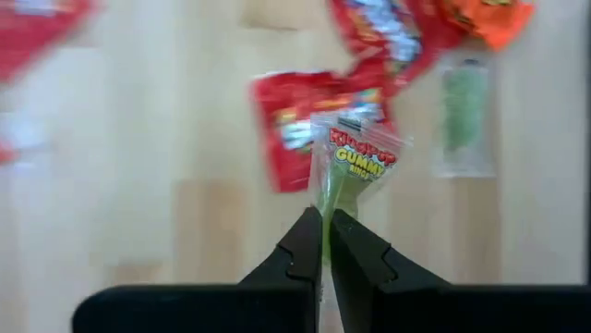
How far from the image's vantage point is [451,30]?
0.184 metres

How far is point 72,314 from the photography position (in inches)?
7.14

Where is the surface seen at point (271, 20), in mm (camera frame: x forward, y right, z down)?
(183, -17, -91)

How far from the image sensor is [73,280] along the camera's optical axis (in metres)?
0.181

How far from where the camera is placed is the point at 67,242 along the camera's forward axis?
180 mm

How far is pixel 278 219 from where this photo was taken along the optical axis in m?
0.188

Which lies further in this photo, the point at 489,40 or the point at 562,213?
the point at 562,213

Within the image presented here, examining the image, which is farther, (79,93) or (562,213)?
(562,213)

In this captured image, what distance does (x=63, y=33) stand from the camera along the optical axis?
0.175 meters

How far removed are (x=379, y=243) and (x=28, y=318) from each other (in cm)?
22.4

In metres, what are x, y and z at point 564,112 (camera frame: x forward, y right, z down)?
(0.197, 0.178, -0.038)

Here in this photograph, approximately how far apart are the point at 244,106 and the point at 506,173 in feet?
0.579

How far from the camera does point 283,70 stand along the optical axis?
0.184 m

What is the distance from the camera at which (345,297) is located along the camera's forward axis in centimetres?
8.0

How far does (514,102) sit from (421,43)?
76 millimetres

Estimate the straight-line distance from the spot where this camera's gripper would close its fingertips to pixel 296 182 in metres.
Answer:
0.077

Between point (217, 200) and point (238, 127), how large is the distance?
0.047 m

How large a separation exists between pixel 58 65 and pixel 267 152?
0.134 metres

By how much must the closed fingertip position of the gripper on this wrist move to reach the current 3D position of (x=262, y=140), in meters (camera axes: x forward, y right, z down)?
(0.076, -0.032, -0.037)

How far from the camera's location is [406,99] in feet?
0.623

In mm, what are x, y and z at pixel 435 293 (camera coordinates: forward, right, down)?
(39, 18, 16)

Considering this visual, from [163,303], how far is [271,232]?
0.155 meters

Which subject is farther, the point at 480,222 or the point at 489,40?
the point at 480,222

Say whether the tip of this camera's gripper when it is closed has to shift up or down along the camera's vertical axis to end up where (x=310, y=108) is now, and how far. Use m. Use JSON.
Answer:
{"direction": "up", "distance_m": 0.054}

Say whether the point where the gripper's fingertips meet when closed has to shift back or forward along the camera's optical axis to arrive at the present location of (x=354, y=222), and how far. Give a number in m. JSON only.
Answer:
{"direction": "back", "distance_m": 0.017}
